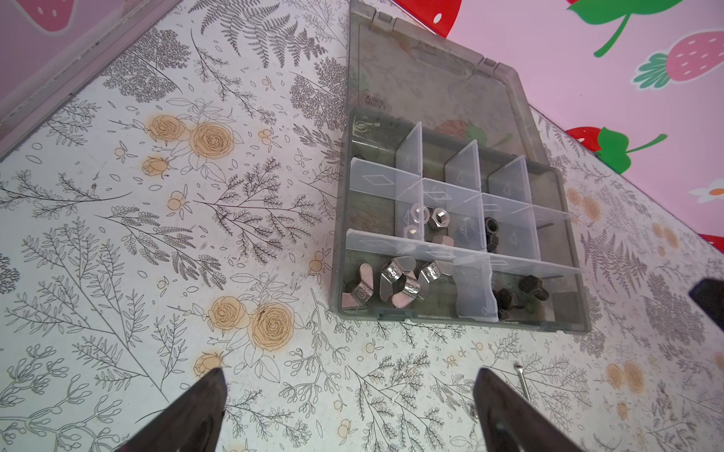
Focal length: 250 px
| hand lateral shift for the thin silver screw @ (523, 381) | right 0.195 metres |
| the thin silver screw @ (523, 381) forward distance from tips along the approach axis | 0.126 metres |
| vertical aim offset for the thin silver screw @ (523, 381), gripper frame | down 0.185 metres |
